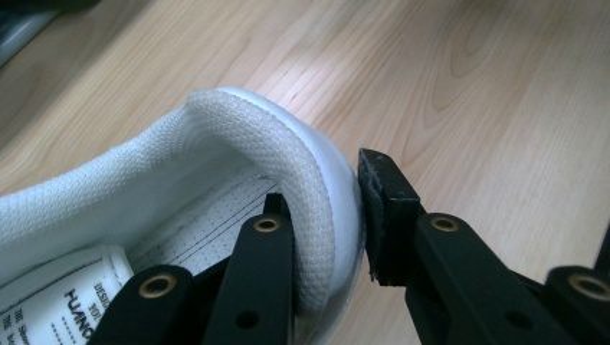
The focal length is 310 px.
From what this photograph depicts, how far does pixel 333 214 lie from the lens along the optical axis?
2.95 inches

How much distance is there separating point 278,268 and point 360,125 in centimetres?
14.9

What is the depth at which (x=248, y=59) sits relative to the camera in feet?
0.666

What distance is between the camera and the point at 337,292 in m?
0.076

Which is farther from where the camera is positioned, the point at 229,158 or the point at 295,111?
the point at 295,111

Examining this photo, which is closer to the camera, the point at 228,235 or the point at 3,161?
the point at 228,235

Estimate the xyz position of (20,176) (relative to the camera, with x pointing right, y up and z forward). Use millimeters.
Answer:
(-161, -2, 175)

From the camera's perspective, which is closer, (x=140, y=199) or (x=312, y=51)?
(x=140, y=199)

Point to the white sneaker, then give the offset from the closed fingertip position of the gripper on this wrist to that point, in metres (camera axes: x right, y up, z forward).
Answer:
(179, 194), offset (-0.060, -0.007, 0.014)

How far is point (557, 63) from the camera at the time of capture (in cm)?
21.9

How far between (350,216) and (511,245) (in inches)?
6.14

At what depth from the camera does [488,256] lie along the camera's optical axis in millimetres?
63

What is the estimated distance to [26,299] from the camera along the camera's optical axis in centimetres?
10.2

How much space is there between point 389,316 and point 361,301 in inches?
0.68

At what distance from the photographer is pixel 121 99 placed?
0.625 feet

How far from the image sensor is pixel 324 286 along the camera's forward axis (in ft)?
0.236

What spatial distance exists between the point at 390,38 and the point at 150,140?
178 millimetres

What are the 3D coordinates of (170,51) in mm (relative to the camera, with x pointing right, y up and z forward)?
(-87, 79, 201)
